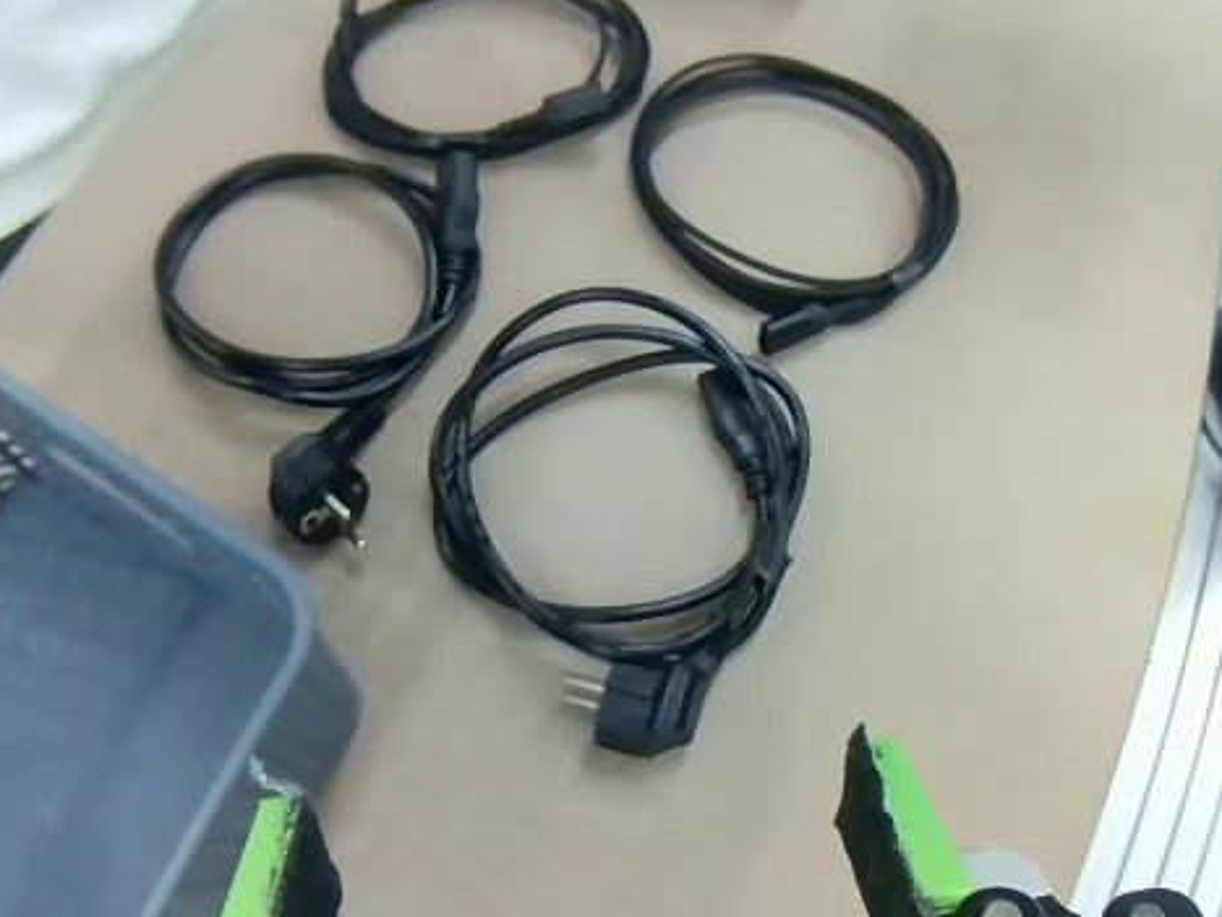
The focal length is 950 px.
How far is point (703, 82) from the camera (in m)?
0.460
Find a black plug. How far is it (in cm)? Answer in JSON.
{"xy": [648, 704], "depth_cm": 33.9}
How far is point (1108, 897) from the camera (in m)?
0.494
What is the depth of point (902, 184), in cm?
45.8
